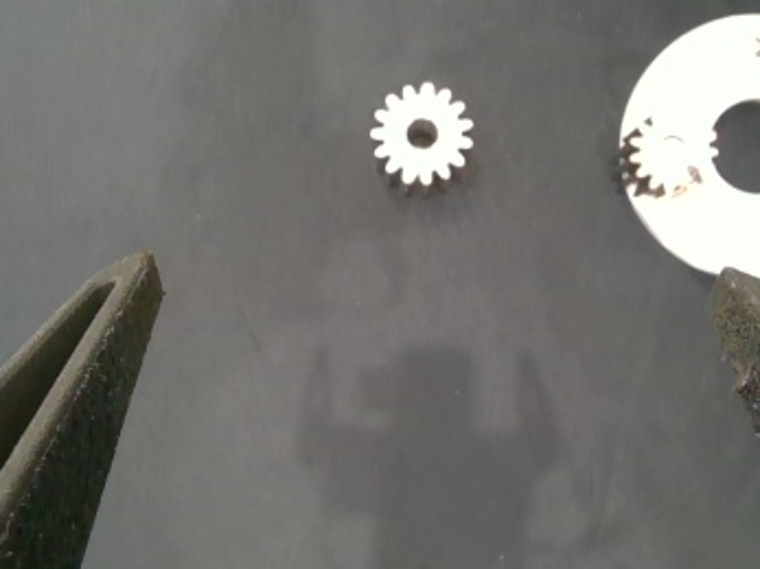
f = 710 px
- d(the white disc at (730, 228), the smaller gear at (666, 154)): 5.6 cm
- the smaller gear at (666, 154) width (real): 4.6 cm
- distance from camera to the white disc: 37.3 cm
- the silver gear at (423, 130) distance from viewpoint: 37.5 cm
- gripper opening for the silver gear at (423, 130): 4.8 cm
